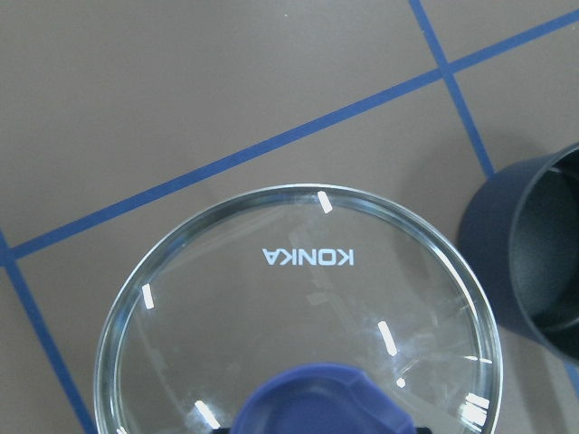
Input: Tell me the distance between the point at (558, 118) and the point at (97, 247). (Unit: centimetres)
Output: 42.2 cm.
Input: Judging from the image, how far is the point at (218, 334) from the point at (472, 172), in centimetres?
Output: 26.3 cm.
Input: I'd like the distance from the camera to the point at (529, 267). (Unit: centimetres)
Output: 37.6 cm.
Input: need distance the point at (529, 267) to the point at (532, 393)
(Unit: centimetres)
Output: 11.5 cm.
